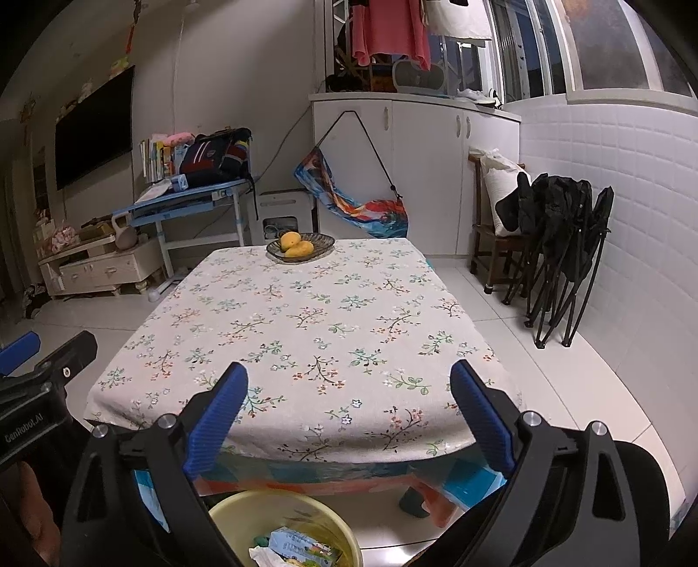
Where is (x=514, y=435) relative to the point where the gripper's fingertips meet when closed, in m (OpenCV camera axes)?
(0.047, 0.005, -0.070)

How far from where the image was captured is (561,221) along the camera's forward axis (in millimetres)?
695

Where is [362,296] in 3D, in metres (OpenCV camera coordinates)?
(0.021, 0.005, 0.403)

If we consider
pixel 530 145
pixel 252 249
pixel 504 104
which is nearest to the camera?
pixel 252 249

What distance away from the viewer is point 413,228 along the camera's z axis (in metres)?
1.410

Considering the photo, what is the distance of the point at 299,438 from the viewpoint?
204 mm

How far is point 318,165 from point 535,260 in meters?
1.133

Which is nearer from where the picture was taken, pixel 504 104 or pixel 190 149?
pixel 190 149

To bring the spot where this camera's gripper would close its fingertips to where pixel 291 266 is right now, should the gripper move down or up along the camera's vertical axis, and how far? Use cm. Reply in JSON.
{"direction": "up", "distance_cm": 8.8}

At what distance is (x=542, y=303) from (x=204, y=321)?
1.213 meters

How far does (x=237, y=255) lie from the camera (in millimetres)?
579

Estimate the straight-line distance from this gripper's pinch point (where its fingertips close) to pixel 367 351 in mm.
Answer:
161

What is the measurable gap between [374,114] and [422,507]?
1.475 m

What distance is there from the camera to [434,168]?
1.257 m

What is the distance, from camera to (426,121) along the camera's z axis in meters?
1.136

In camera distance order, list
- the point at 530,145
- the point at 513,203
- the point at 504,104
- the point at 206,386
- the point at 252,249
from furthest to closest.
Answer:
1. the point at 504,104
2. the point at 530,145
3. the point at 513,203
4. the point at 252,249
5. the point at 206,386

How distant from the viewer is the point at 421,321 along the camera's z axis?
13.01 inches

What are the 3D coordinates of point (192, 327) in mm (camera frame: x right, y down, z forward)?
(-222, 49, 334)

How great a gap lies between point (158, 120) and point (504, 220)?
2.175m

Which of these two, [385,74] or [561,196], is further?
[385,74]

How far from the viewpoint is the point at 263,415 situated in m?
0.209

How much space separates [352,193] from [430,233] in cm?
48.5

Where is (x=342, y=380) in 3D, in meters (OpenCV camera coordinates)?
(-0.006, 0.084, 0.249)

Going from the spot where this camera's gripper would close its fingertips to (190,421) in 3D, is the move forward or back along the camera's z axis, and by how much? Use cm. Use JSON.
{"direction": "back", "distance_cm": 6.3}

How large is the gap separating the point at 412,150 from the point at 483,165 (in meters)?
0.400

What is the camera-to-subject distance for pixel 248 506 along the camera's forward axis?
10.79 inches

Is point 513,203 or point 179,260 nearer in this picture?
point 513,203
